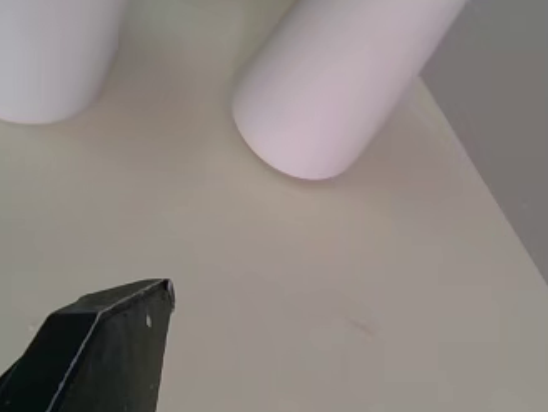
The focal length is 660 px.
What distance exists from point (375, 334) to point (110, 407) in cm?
30.4

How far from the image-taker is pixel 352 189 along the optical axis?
0.409m

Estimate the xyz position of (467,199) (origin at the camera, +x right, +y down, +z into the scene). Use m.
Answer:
(0.137, -0.005, 0.457)

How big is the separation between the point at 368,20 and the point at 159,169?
13.5 cm

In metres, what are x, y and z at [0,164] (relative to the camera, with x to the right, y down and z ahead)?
(-0.128, -0.019, 0.319)

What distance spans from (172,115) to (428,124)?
0.195 meters

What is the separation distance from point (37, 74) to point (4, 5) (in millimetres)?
36

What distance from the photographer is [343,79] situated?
32.1 centimetres

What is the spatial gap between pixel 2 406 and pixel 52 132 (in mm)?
292

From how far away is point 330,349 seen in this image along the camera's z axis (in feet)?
1.143

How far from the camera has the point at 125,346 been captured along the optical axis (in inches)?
3.24

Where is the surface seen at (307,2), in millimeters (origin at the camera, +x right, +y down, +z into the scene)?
(17, -98, 322)

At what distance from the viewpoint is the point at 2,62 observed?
0.297m

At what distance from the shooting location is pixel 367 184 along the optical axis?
1.370 feet

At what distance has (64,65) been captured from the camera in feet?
0.985

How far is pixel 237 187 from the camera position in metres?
0.372

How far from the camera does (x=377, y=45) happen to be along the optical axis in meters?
0.304

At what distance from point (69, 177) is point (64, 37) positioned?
74 mm
